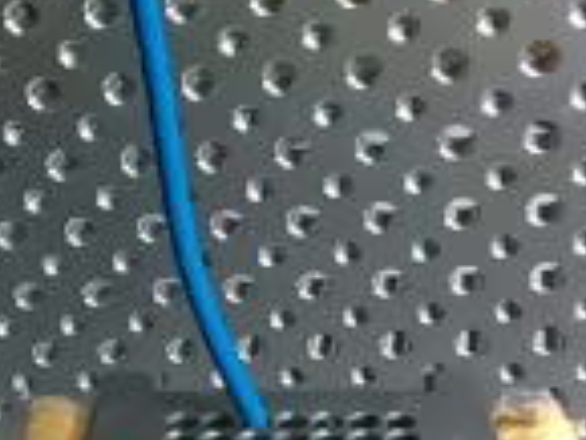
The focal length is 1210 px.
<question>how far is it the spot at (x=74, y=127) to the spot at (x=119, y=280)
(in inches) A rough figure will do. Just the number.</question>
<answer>2</answer>
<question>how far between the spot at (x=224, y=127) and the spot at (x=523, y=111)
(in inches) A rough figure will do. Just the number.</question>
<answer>3</answer>
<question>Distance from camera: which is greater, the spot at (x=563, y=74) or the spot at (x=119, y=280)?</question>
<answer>spot at (x=119, y=280)</answer>
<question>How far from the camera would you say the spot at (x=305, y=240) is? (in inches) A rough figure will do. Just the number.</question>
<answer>12</answer>
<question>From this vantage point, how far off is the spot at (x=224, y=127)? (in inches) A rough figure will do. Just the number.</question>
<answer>12</answer>
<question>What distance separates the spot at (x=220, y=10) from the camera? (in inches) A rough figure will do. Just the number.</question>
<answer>11</answer>
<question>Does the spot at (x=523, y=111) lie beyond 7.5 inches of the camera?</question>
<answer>Yes.</answer>
